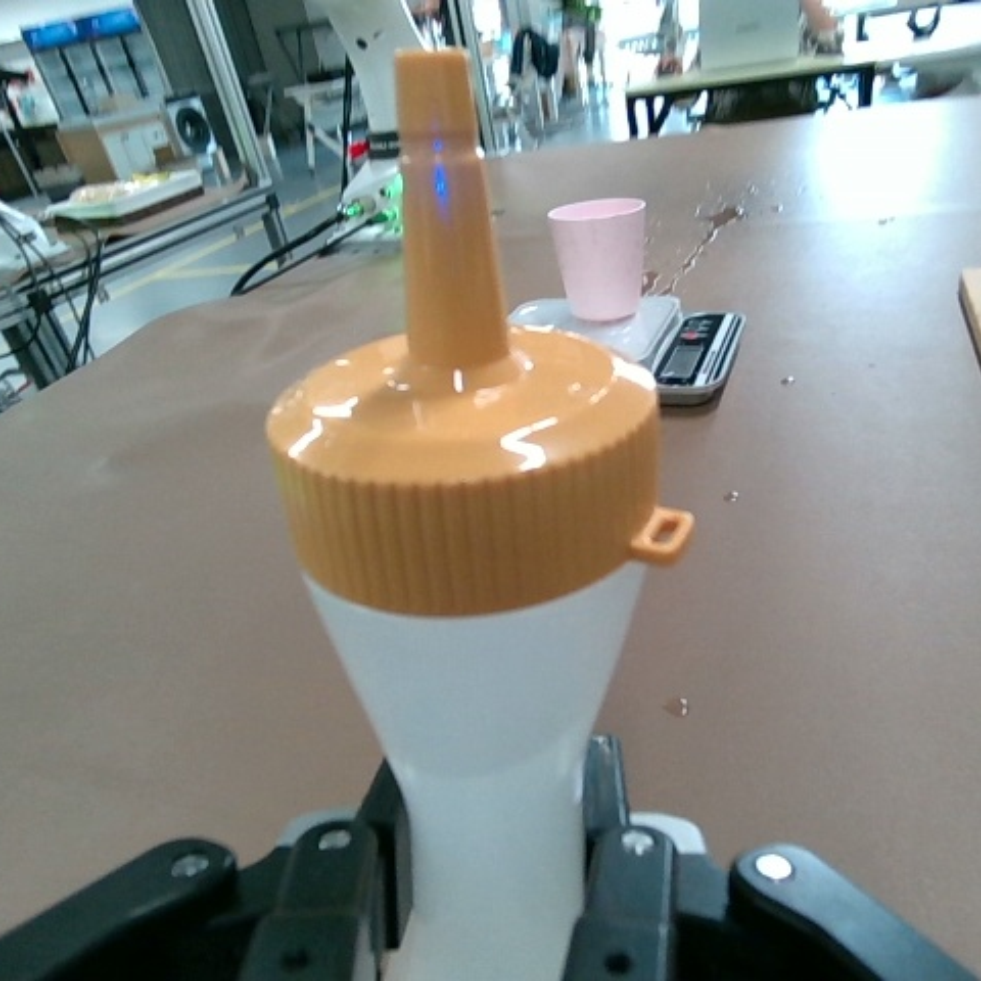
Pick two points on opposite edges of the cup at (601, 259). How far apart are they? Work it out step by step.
Physical span ~ 6.5 cm
Opposite edges: (558, 259), (642, 259)
Span in the image = 642 - 558 = 84 px
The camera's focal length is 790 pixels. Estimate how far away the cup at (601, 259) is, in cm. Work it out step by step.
Distance = focal length * physical span / span in the image = 790 * 6.5 / 84 = 61.1 cm
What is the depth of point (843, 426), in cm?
51.9
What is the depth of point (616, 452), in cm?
10.0
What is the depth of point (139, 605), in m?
0.462
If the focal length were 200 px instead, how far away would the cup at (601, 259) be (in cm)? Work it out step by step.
Distance = focal length * physical span / span in the image = 200 * 6.5 / 84 = 15.5 cm
